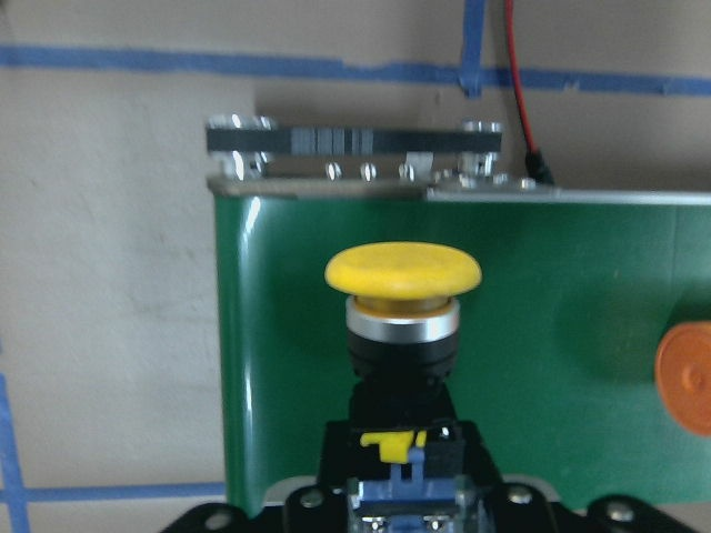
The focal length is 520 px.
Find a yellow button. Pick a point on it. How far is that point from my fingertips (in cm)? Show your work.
Where the fingertips would meet: at (398, 453), depth ≈ 16.0 cm
Yellow button: at (383, 271), depth ≈ 13.3 cm
Ahead = object depth - fingertip depth = 13.3 - 16.0 = -2.7 cm
Right of the fingertips ≈ -0.6 cm
Down from the fingertips ≈ -5.7 cm
Straight-line distance = √(ahead² + right² + down²) = √((-2.7)² + (-0.6)² + (-5.7)²) = 6.3 cm
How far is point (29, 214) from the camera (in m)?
0.240
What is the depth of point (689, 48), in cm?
25.2
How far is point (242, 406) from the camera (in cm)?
20.7
